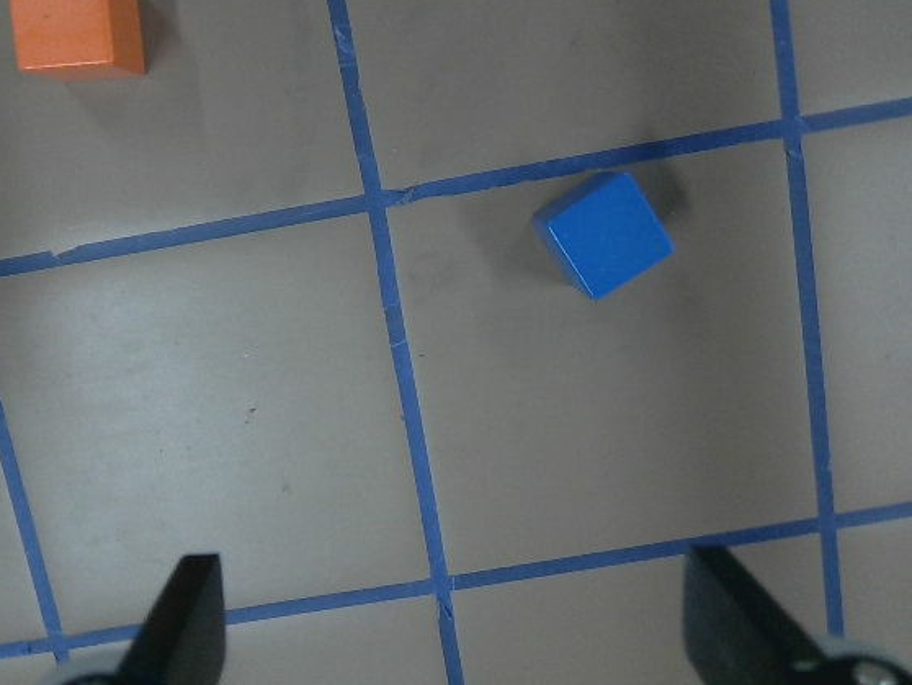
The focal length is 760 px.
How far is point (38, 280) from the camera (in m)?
0.445
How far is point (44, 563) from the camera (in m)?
0.472
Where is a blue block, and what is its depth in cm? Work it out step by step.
Position in the image: (605, 234)
Endpoints: (559, 261), (649, 204)
Apparent size = sqrt((649 - 559)**2 + (261 - 204)**2) = 107 px
Real size ~ 5.3 cm
Distance = focal length * real size / apparent size = 760 * 5.3 / 107 = 37.6 cm
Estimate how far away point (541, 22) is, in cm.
41.9
